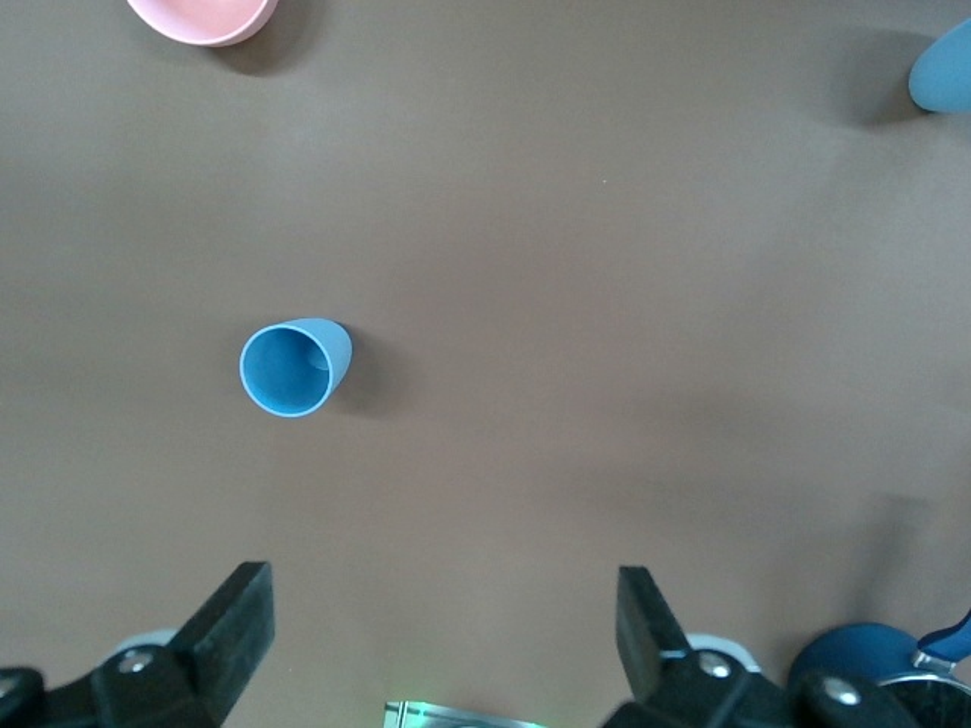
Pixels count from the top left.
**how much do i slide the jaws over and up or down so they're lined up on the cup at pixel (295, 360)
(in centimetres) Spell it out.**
left seventeen centimetres, up two centimetres

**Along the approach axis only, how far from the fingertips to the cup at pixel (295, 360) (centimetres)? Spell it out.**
forty-one centimetres

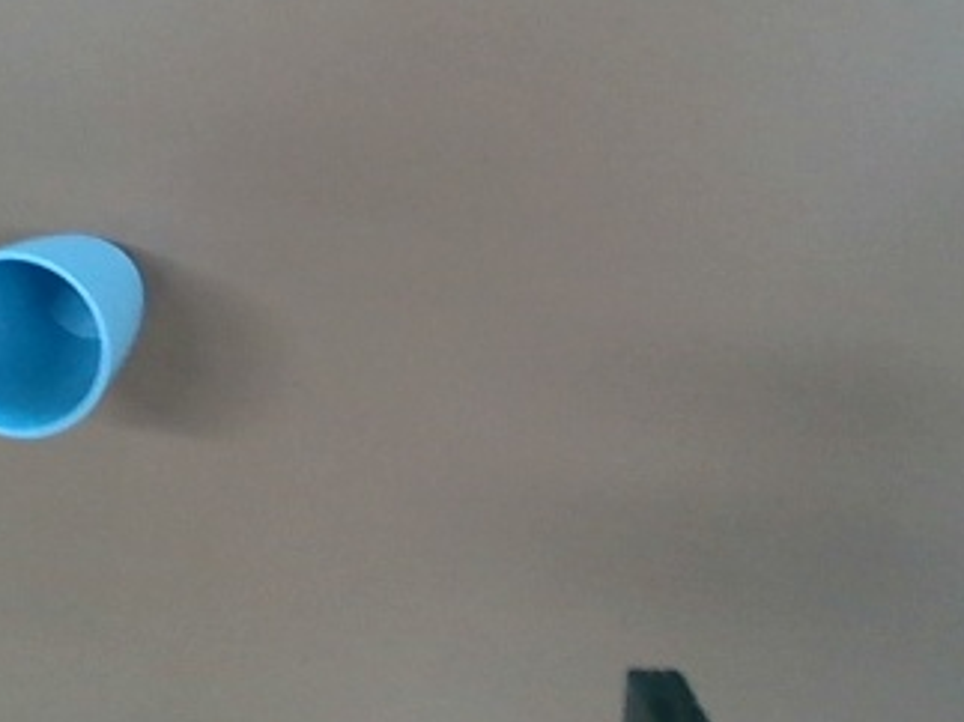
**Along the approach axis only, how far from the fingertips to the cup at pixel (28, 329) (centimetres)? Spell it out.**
thirty-nine centimetres

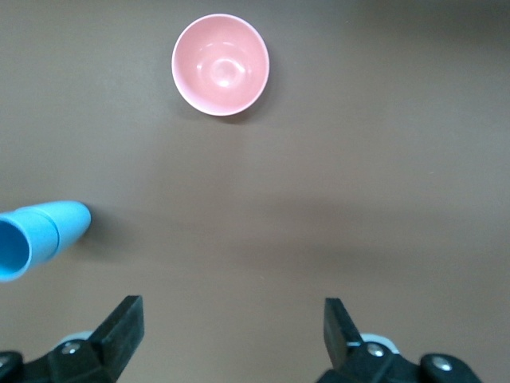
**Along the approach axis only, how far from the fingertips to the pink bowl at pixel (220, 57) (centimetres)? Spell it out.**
thirty-three centimetres

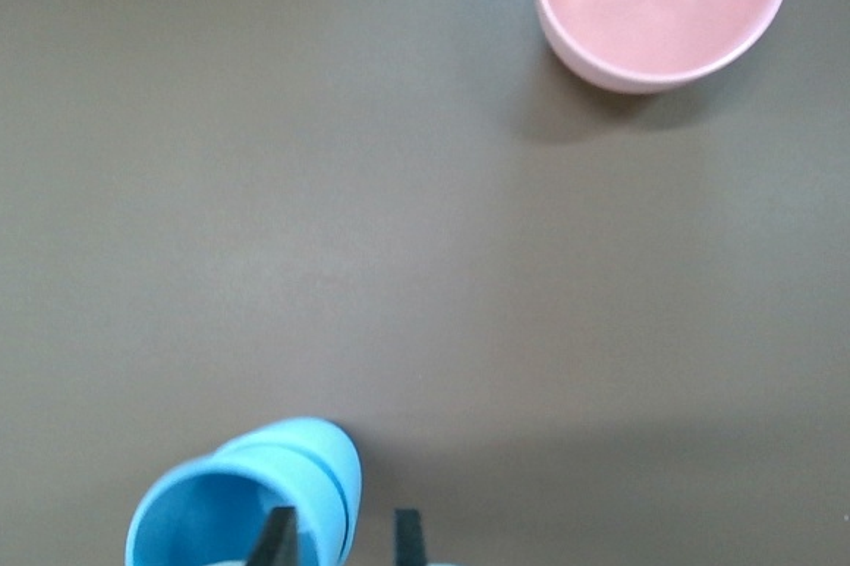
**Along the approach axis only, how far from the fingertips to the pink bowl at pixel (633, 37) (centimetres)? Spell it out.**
twenty-one centimetres

